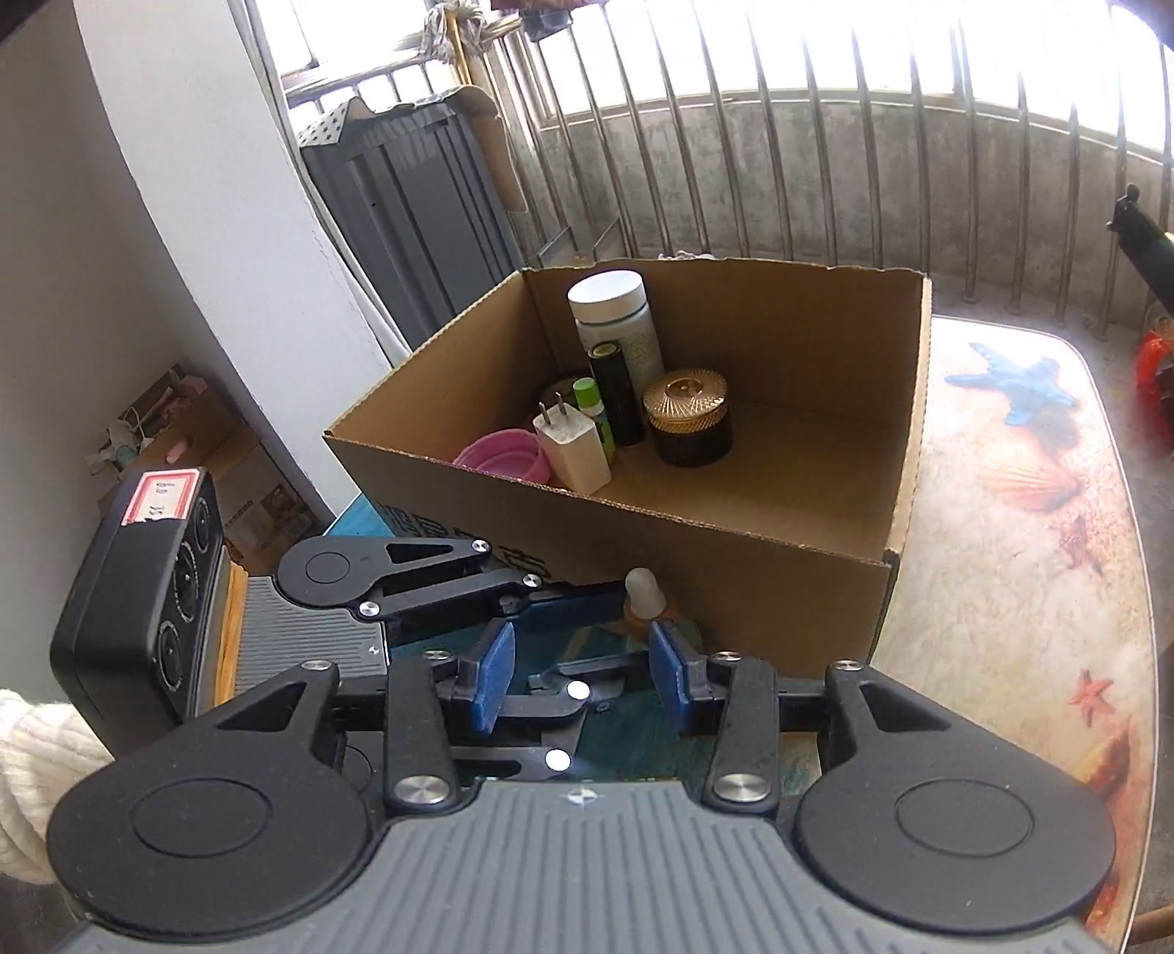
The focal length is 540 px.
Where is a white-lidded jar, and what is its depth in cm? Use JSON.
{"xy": [609, 303], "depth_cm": 33.3}
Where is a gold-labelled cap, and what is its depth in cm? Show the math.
Location: (682, 402)
Edge pixels: (643, 402), (725, 399)
Apparent span = √((725 − 643)² + (402 − 399)²) = 82 px
True span ≈ 5.4 cm
Depth = focal length × true span / apparent span = 540 × 5.4 / 82 = 35.6 cm
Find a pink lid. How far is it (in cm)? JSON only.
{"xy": [511, 452], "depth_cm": 39.5}
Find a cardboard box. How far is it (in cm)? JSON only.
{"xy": [776, 544], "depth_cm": 16.2}
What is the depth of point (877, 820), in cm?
4.3
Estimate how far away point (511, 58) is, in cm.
145.0
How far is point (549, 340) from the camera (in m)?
0.450
